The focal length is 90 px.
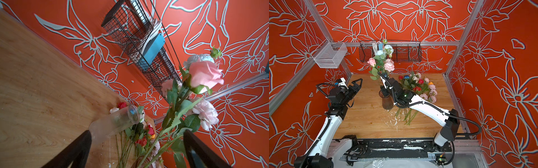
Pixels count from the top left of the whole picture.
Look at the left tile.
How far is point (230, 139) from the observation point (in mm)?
641

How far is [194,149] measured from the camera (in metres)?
0.075

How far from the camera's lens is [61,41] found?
17.02 inches

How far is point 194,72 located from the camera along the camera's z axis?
17.1cm

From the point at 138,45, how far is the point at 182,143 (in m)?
0.311

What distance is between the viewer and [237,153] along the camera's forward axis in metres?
0.591

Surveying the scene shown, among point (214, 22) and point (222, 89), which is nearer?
point (214, 22)

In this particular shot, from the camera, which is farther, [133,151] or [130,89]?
[130,89]

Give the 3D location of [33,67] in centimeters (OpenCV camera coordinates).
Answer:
(-35.3, -4.3, 32.2)

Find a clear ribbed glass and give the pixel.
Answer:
(115,123)

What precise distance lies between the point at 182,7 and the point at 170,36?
0.358 ft

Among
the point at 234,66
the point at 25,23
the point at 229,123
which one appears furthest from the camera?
the point at 229,123

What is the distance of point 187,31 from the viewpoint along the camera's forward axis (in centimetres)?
45.7

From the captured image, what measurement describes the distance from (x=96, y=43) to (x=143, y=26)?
0.769 feet

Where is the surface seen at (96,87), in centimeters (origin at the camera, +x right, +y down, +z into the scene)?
(-22.3, 3.3, 52.5)

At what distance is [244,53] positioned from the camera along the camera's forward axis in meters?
0.571

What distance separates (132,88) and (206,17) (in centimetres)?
53.3

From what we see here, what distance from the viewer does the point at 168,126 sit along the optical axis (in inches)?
7.11
